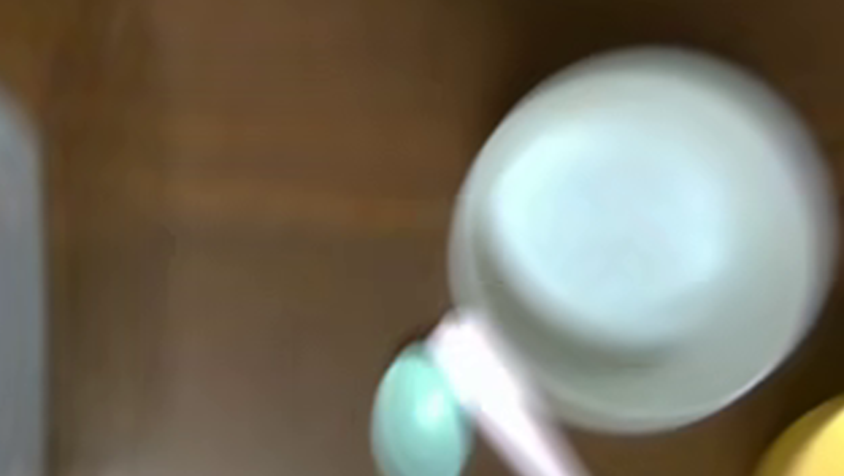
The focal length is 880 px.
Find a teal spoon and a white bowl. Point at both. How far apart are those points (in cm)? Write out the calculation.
Teal spoon: at (423, 434), depth ≈ 32.9 cm
White bowl: at (645, 212), depth ≈ 33.2 cm
Gap in the image plane ≈ 11.9 cm
Depth gap = 33.2 − 32.9 = 0.3 cm
Distance = √(gap in the image plane² + depth gap²) = √(11.9² + 0.3²) = 11.9 cm
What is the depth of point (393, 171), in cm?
33.4
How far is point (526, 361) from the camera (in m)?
0.316
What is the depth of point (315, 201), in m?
0.335
